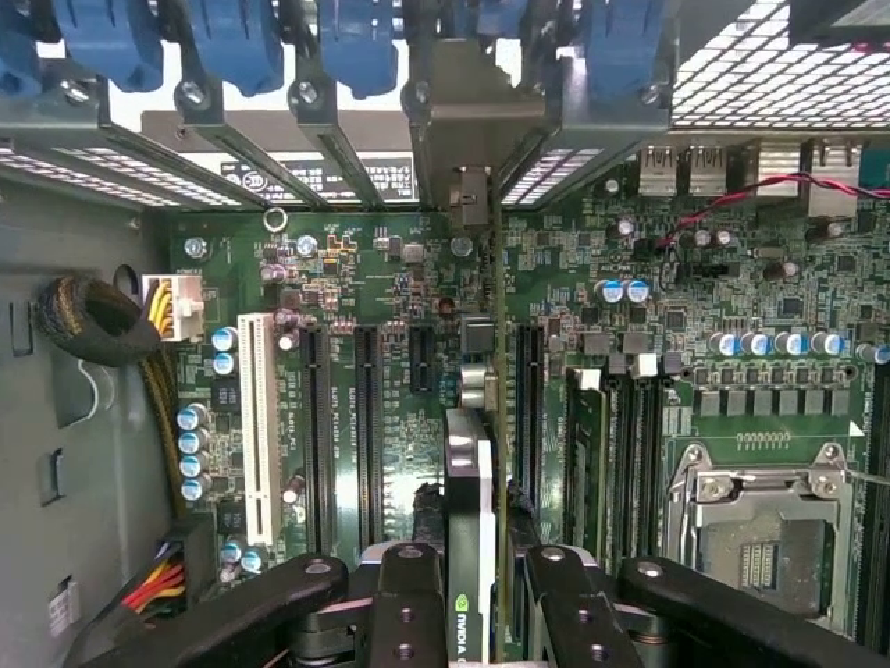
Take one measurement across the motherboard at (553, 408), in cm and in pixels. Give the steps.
Real size ~ 27.4 cm
Edge pixels: (180, 397), (873, 418)
Size in pixels = sqrt((873 - 180)**2 + (418 - 397)**2) = 693 px
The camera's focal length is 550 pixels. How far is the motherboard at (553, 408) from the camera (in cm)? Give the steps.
Depth = focal length * real size / size in pixels = 550 * 27.4 / 693 = 21.7 cm
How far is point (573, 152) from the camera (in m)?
0.12
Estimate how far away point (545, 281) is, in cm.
21.0
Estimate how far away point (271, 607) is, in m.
0.09
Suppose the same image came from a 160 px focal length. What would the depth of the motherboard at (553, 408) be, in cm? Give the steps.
Depth = focal length * real size / size in pixels = 160 * 27.4 / 693 = 6.3 cm
